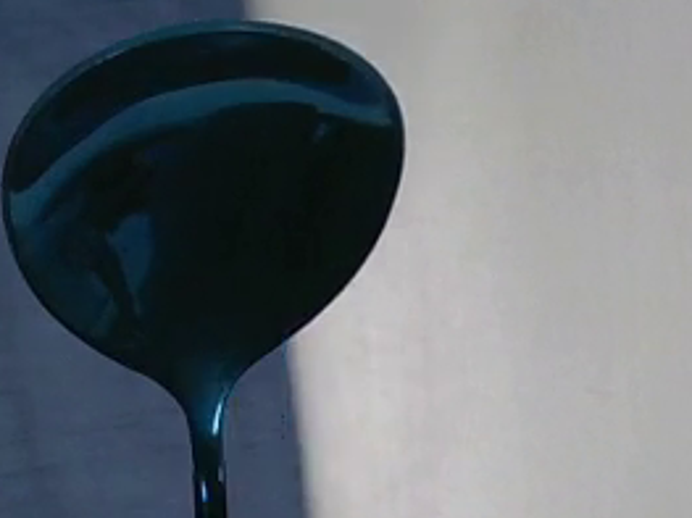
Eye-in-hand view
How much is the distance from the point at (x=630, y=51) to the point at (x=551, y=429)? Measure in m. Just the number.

0.111

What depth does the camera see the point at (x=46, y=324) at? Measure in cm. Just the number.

27.5

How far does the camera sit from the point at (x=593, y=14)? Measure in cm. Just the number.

30.3

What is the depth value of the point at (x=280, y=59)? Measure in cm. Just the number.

13.9

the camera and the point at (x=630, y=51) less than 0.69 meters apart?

yes

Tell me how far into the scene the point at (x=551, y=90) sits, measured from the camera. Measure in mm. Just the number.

303

